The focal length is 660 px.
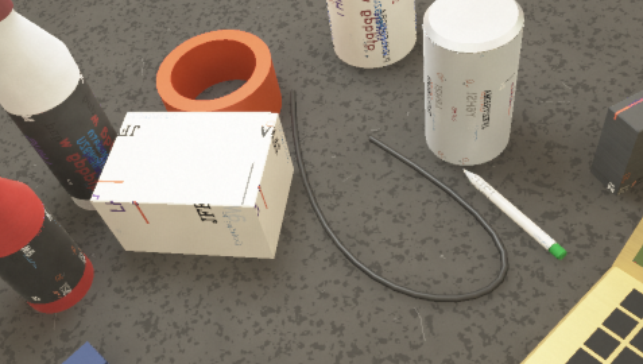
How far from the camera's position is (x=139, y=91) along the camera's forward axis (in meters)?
0.645

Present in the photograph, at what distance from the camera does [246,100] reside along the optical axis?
547 millimetres

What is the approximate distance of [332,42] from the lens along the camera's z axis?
646mm

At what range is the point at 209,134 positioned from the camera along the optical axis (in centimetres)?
49.6

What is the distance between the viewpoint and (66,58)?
0.470 m

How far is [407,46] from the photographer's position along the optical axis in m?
0.605

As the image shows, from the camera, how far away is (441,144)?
51.7 cm

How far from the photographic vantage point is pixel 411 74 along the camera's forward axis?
1.975ft
